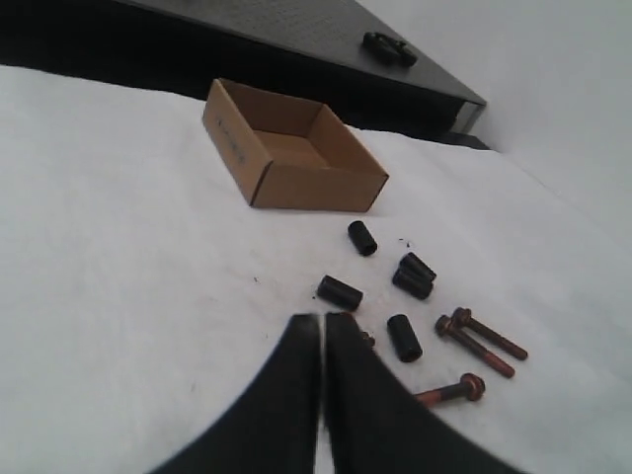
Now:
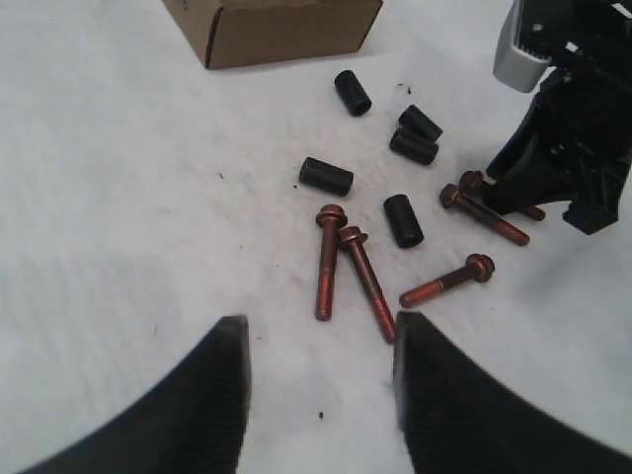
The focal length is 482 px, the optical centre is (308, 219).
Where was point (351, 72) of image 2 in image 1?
[361, 222]
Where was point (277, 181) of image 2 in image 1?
[299, 291]
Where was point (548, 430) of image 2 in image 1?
on the gripper
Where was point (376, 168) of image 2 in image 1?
[381, 296]
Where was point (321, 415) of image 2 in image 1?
hidden
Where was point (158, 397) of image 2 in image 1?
on the gripper
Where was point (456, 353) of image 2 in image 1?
on the gripper
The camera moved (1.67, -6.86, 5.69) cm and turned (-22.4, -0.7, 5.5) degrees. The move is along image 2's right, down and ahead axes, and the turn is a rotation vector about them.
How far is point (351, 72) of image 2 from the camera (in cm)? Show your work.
Same point in image 1: (361, 222)
Lens distortion: small
With the camera's turn undone = (361, 222) rotated by (22.4, 0.7, -5.5) degrees = (362, 18)
Shift in y = 18 - 72 = -54 px
Pixels from centre = 18 - 219 = -201 px
Depth = (focal length · move down - pixels from centre · move ahead) / shift = (482 · (-6.86) - (-201) · 5.69) / (-54) = (-3306.52 - (-1143.69)) / (-54) = -2162.83 / (-54) = 40.1 cm
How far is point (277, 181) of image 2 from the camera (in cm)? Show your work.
Same point in image 1: (299, 291)
Lens distortion: small
With the camera's turn undone = (299, 291) rotated by (22.4, 0.7, -5.5) degrees = (303, 100)
Shift in y = 100 - 181 = -81 px
Pixels from centre = 100 - 219 = -119 px
Depth = (focal length · move down - pixels from centre · move ahead) / shift = (482 · (-6.86) - (-119) · 5.69) / (-81) = (-3306.52 - (-677.11)) / (-81) = -2629.41 / (-81) = 32.5 cm
